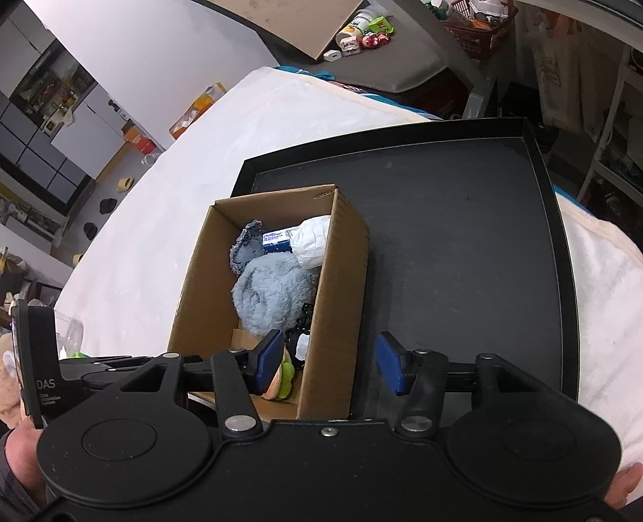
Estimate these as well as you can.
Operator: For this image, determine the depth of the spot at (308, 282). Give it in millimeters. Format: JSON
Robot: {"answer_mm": 275}
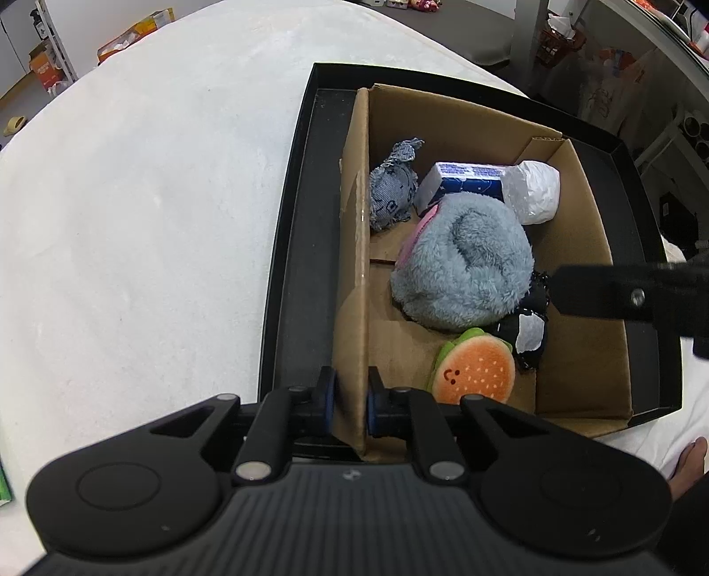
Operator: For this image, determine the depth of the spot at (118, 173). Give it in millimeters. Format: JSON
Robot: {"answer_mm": 256}
